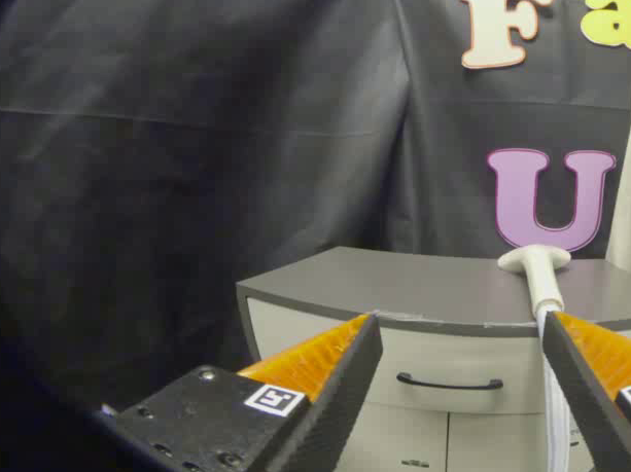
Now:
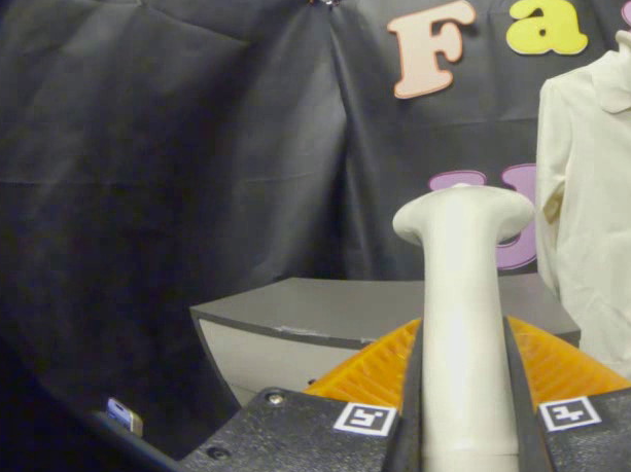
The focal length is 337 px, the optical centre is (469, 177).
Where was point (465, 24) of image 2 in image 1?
[542, 5]
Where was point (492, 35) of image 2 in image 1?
[566, 20]
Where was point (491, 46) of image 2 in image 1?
[564, 31]
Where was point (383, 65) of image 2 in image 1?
[451, 32]
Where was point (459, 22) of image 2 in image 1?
[536, 2]
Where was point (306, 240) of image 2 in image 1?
[356, 205]
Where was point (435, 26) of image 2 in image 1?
[511, 2]
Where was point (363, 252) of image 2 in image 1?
[412, 224]
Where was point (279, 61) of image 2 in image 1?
[346, 12]
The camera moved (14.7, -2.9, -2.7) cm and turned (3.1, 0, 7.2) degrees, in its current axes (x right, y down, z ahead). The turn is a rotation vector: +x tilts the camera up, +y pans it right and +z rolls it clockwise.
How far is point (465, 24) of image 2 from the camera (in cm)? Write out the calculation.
In image 1: (542, 5)
Lens distortion: too large to triangulate
Estimated depth ~ 89.4 cm
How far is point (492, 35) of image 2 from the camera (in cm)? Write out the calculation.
In image 1: (566, 20)
Lens distortion: too large to triangulate
Estimated depth ~ 88.4 cm
